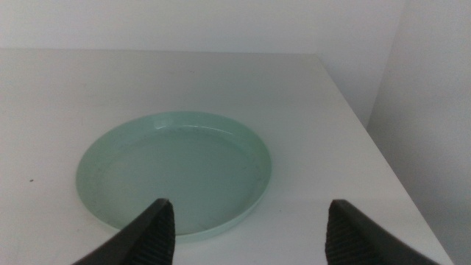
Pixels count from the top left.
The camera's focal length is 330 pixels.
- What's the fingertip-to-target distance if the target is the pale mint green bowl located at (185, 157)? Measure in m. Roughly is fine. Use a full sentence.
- Measured at the fingertips, my distance to the pale mint green bowl located at (185, 157) is 0.25 m.
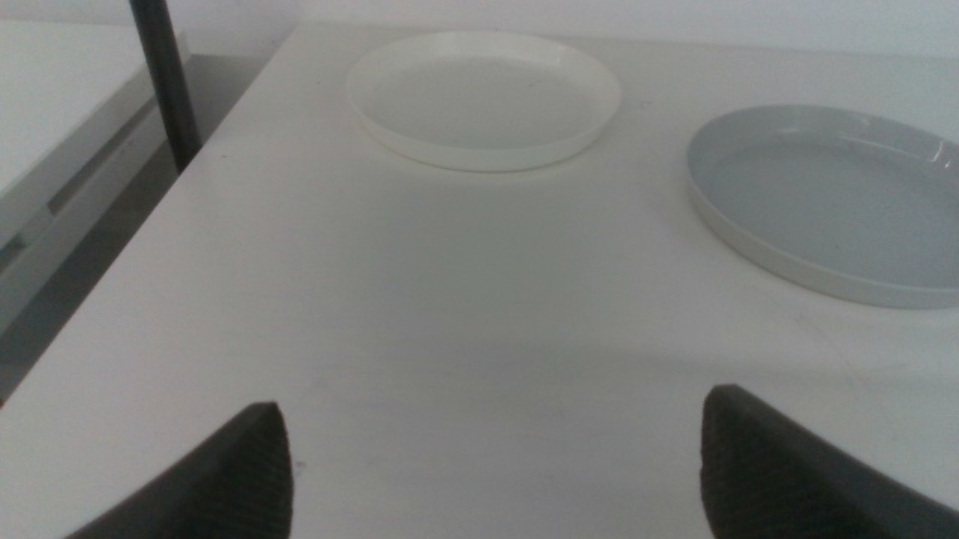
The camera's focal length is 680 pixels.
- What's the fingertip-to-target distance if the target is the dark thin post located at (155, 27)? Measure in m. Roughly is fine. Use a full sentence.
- Measured at the fingertips, my distance to the dark thin post located at (155, 27) is 0.34 m.
